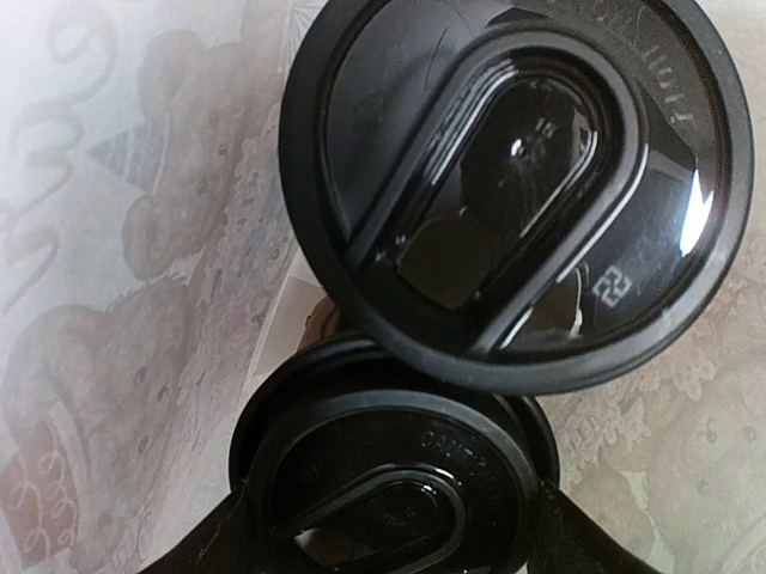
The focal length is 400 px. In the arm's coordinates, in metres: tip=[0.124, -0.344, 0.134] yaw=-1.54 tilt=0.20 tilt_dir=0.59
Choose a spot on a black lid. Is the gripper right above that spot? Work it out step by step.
Black lid: pixel (517, 182)
Going straight down, the gripper lands at: (394, 505)
Error right in the image ≈ 0.024 m
Error up in the image ≈ 0.076 m
Image right, in the arm's axes = (cos(yaw), sin(yaw)) = (cos(-1.54), sin(-1.54)) = (0.031, -1.000)
Image up, in the arm's axes = (-sin(yaw), cos(yaw)) = (1.000, 0.031)
Move = error right × image right + error up × image up = 0.024 × (0.031, -1.000) + 0.076 × (1.000, 0.031) = (0.077, -0.022) m
Goal = tip + move = (0.124, -0.344) + (0.077, -0.022) = (0.201, -0.366) m
Length of the move = √(0.077² + (-0.022)²) = 0.080 m
Lined up (within 0.02 m)? 0.080 ≥ 0.02, so no
